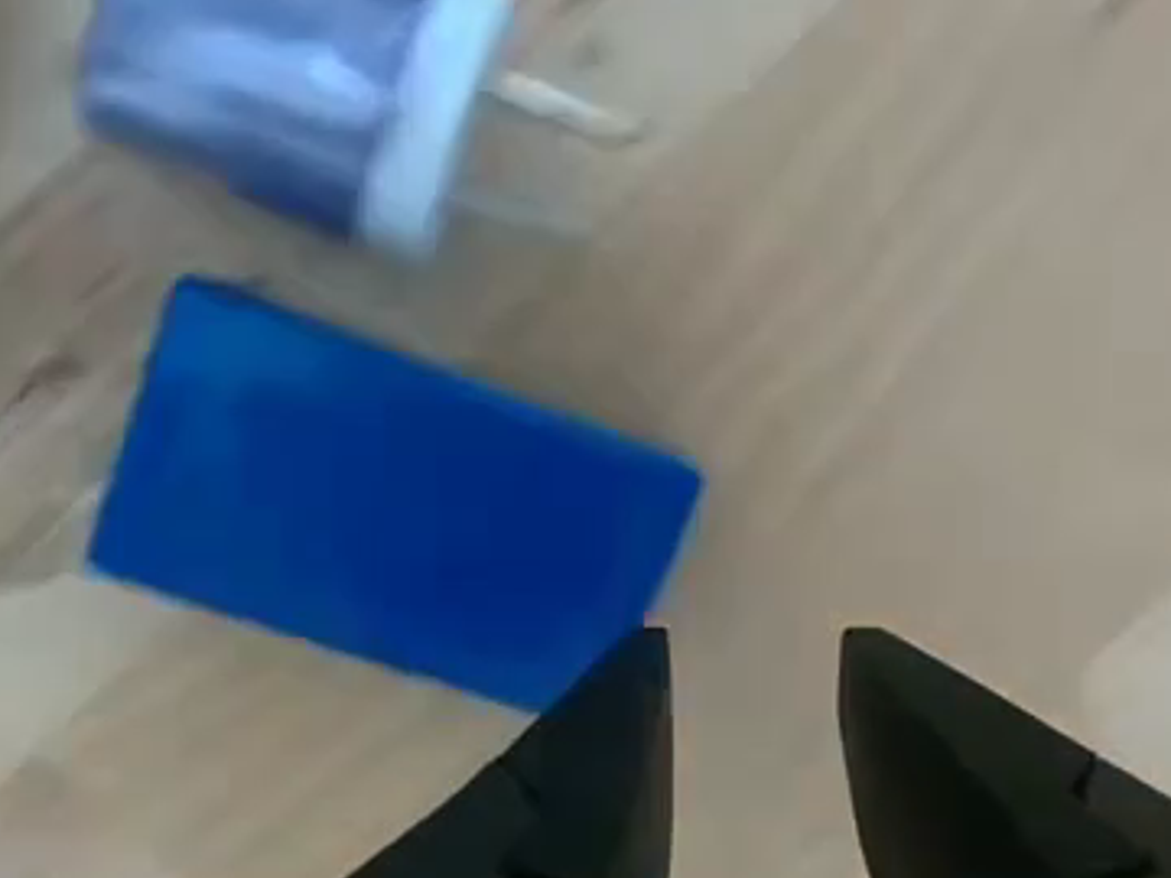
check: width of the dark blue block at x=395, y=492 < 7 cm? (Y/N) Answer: Y
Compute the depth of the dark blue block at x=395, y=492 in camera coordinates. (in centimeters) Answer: 12.3 cm
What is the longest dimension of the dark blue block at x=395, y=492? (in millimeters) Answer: 64 mm
